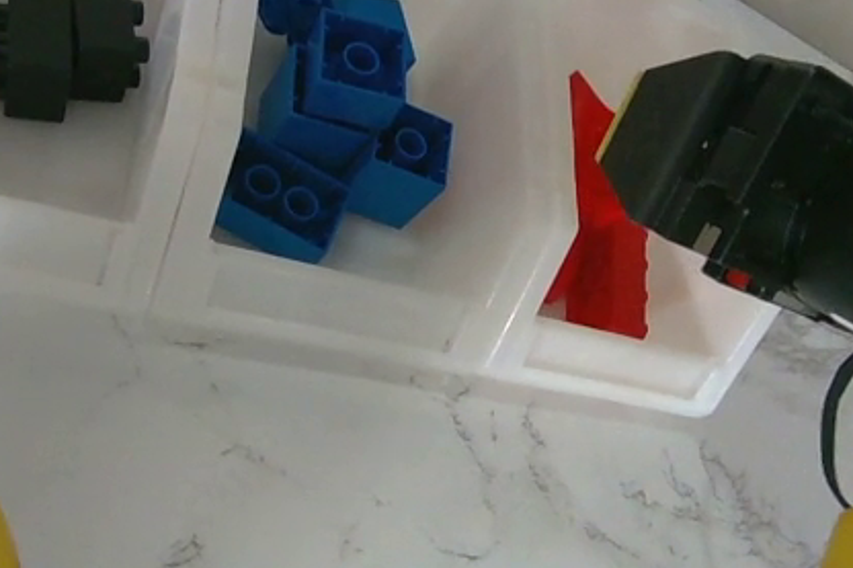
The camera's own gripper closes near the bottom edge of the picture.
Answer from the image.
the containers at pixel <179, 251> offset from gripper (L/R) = 7 centimetres to the left
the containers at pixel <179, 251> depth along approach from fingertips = 15 centimetres
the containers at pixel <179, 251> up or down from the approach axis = down
